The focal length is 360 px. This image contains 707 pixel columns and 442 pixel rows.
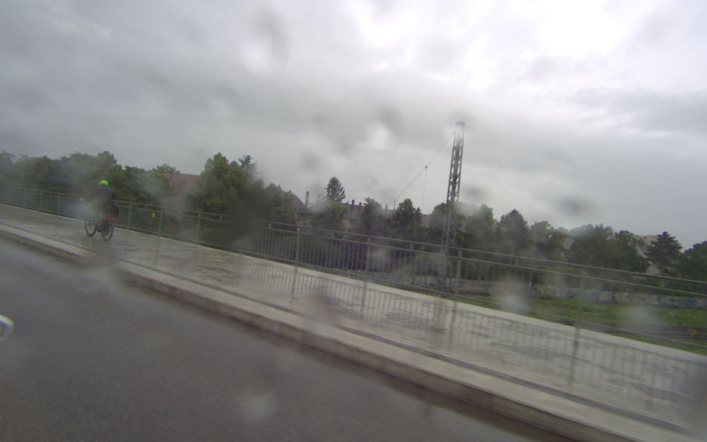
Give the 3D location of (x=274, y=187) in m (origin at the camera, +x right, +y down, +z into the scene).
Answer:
(-16.43, -8.54, 74.13)

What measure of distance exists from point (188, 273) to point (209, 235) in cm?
571

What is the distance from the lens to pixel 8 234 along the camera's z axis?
34.6 feet

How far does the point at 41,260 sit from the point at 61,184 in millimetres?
81764

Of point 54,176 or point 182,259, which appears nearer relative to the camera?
point 182,259

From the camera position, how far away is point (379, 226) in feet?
216

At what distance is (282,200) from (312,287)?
69.4m

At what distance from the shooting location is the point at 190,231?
13573 mm

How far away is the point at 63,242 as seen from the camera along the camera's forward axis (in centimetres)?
972

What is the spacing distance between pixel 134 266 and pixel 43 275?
57.8 inches

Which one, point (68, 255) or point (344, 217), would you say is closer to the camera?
point (68, 255)

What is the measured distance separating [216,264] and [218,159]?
66.1 meters

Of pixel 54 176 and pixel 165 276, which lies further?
pixel 54 176

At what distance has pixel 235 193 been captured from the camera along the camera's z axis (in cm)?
6778

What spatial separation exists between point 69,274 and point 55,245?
10.3 feet

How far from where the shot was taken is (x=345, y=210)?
257 ft

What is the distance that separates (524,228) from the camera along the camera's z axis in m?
76.6

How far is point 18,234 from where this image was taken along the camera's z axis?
34.5ft

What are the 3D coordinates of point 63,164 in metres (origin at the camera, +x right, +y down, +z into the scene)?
(-58.73, -12.80, 73.24)

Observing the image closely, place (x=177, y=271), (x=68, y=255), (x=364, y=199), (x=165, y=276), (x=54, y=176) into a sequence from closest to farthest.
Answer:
(x=165, y=276) < (x=177, y=271) < (x=68, y=255) < (x=364, y=199) < (x=54, y=176)

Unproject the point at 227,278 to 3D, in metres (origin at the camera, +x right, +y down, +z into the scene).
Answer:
(-2.70, 0.96, 7.66)

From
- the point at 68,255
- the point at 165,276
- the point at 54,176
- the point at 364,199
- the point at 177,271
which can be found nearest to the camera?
the point at 165,276

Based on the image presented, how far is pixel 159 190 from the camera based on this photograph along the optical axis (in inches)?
2336
